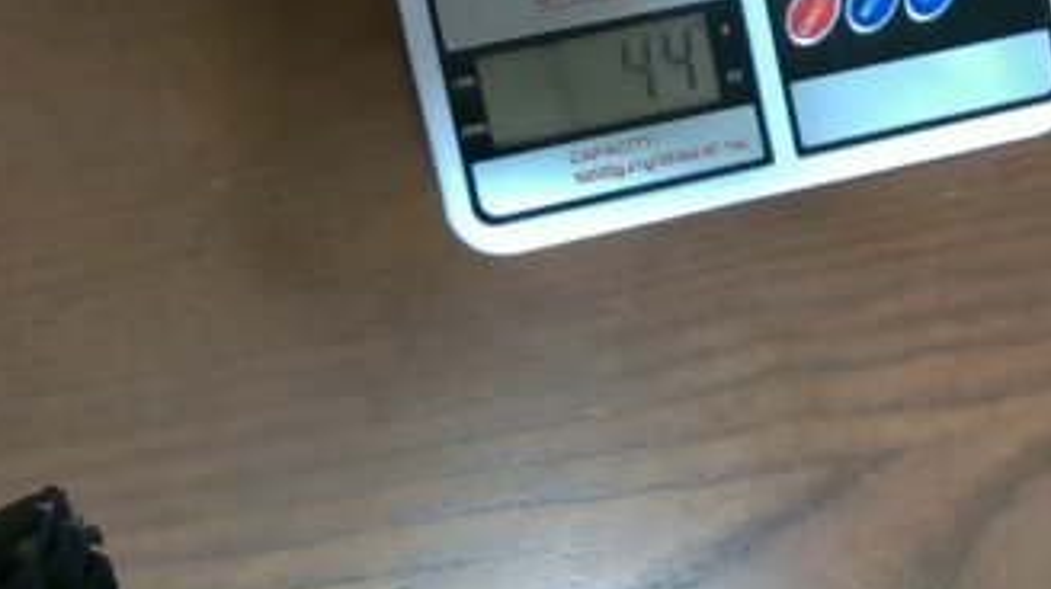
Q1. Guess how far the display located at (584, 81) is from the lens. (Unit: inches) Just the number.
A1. 8.9

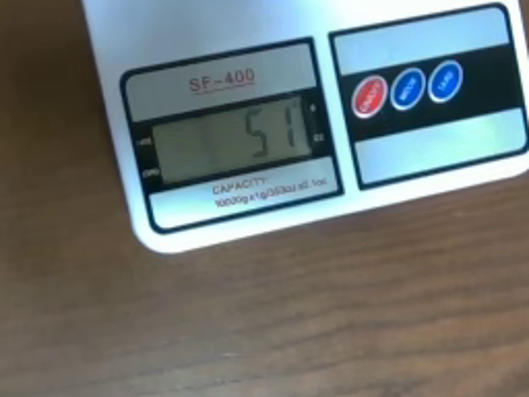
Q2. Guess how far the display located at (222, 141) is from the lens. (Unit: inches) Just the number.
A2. 8.9

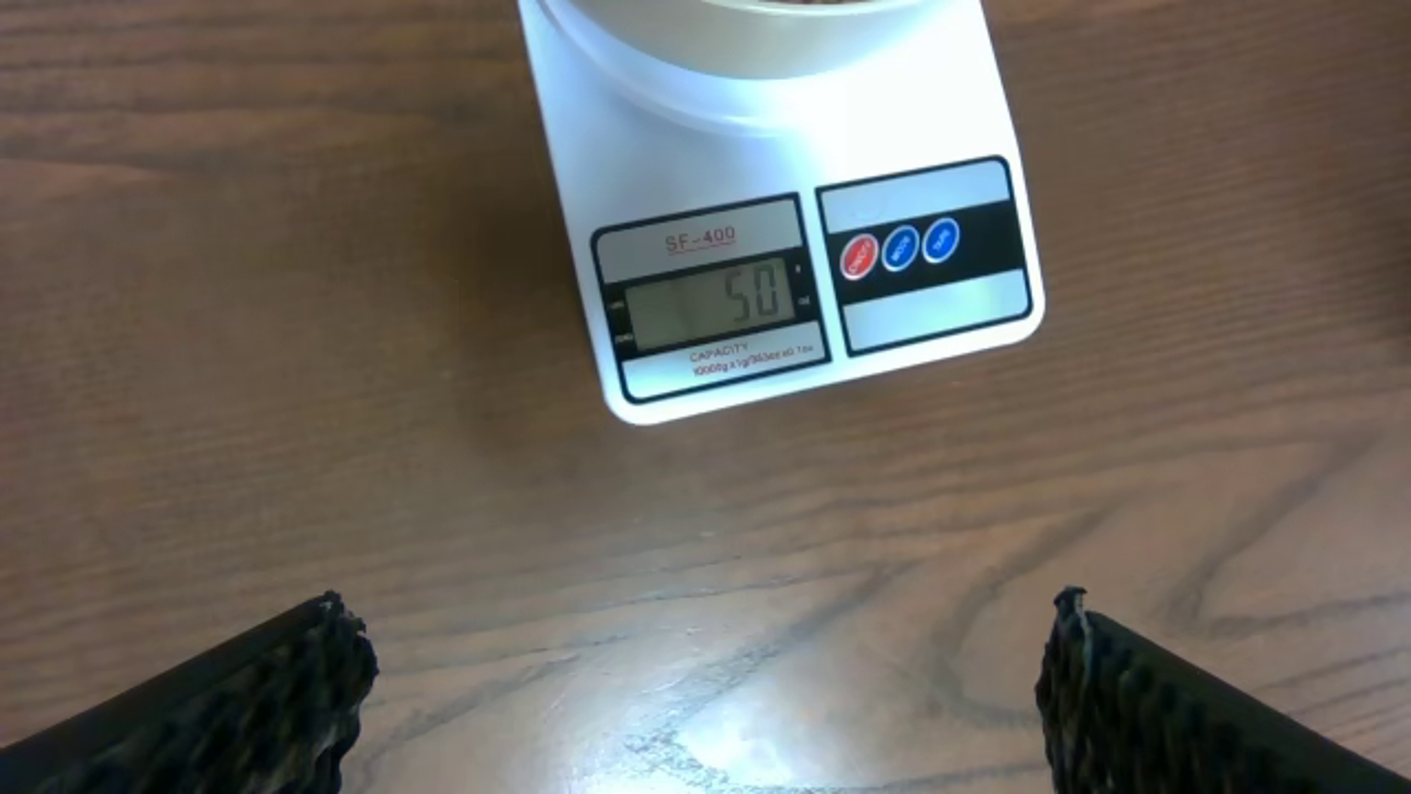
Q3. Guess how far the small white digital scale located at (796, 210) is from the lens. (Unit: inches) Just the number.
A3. 8.9

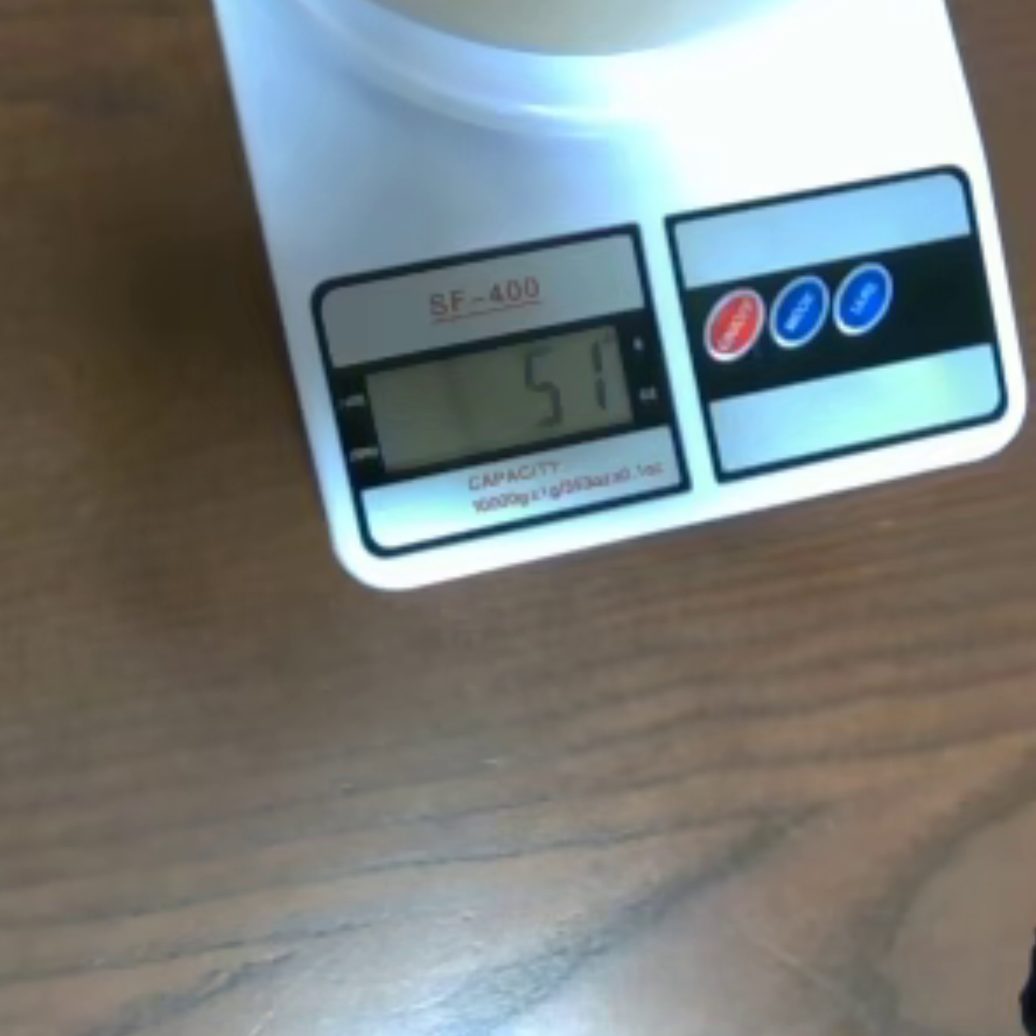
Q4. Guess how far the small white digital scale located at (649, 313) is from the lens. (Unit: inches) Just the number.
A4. 9.0

